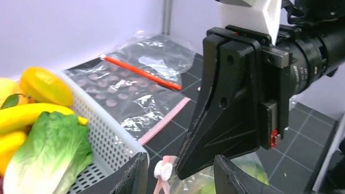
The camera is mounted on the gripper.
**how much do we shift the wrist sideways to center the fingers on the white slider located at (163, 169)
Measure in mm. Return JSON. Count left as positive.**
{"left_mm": 15}

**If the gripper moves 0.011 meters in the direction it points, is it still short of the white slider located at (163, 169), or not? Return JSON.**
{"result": true}

